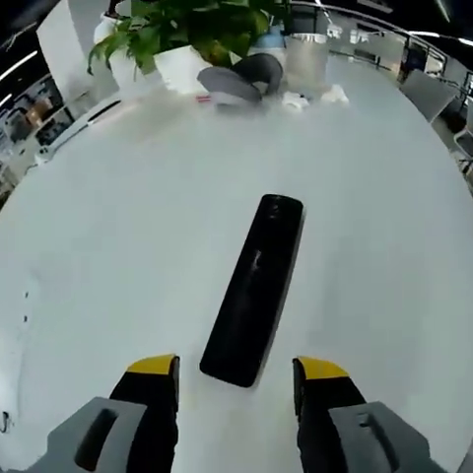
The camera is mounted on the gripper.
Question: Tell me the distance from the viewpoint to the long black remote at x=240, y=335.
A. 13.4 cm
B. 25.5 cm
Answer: A

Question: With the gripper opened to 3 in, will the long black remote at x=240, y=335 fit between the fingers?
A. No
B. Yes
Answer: B

